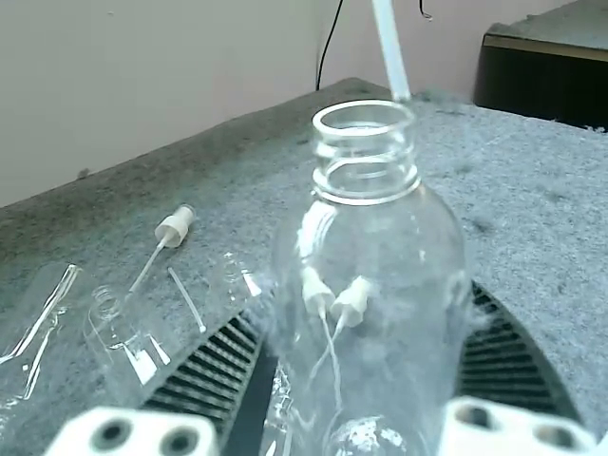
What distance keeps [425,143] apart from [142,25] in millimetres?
344

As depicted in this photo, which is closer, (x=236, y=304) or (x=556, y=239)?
(x=236, y=304)

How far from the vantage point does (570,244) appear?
1.142 ft

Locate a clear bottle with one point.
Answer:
[370, 266]

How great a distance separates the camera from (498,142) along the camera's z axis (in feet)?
1.679

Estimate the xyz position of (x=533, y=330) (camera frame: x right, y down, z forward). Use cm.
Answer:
(14.7, 6.6, 27.6)

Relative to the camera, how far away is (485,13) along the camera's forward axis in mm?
1056

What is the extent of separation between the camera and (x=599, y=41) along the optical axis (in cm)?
102.5

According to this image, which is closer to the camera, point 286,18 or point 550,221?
point 550,221

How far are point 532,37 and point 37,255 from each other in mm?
1181

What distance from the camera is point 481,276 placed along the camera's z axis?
12.58 inches

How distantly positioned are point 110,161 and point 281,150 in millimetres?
196

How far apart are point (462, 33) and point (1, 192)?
3.215 ft

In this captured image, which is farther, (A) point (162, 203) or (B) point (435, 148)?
(B) point (435, 148)

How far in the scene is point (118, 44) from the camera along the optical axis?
45.2 centimetres

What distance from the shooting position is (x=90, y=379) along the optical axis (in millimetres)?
255

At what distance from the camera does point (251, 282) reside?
0.321 meters

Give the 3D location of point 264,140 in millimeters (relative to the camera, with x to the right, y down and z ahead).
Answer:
(-49, -109, 539)
